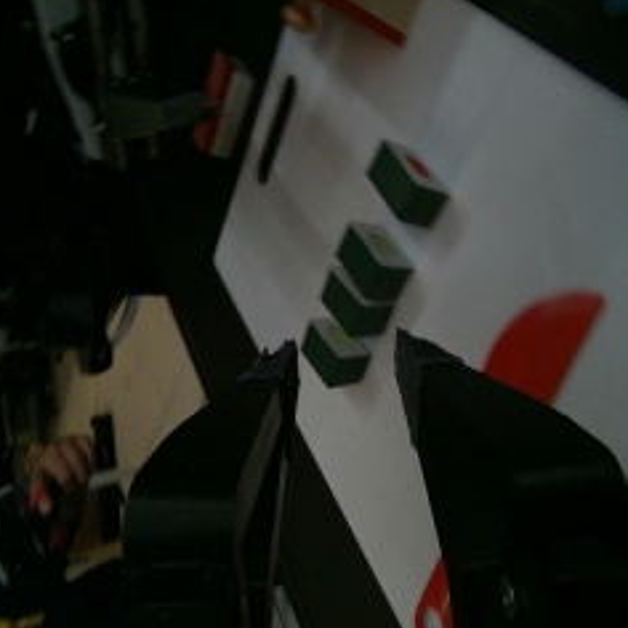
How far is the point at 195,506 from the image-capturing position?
0.071 meters

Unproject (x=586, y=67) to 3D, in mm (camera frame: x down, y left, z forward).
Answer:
(-96, -143, 211)

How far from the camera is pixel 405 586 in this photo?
0.291 meters

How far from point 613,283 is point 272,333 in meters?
0.289

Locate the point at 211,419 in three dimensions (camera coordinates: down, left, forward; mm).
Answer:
(18, 23, 93)

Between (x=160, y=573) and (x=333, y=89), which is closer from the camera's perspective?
(x=160, y=573)

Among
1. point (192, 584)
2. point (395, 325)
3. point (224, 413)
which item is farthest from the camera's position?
point (395, 325)

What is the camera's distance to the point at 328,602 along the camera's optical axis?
0.348 m

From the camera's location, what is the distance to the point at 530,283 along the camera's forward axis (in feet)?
0.763

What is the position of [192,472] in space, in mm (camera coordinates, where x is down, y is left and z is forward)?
(22, 22, 76)

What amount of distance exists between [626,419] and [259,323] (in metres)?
0.319

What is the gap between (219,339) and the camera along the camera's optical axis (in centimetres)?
49.9

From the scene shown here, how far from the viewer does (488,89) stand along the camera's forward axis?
25.2 cm

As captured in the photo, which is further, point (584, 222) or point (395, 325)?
point (395, 325)

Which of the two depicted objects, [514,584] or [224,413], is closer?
[514,584]

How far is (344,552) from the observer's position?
33.6 centimetres

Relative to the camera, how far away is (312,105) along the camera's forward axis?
0.378 meters

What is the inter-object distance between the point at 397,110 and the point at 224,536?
0.932ft

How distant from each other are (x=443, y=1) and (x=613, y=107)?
0.126m

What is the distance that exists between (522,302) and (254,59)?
0.353 meters

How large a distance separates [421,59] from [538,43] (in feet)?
0.266

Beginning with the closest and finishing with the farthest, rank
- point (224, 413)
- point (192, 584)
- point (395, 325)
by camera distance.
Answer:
point (192, 584), point (224, 413), point (395, 325)

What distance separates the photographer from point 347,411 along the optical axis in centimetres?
33.8
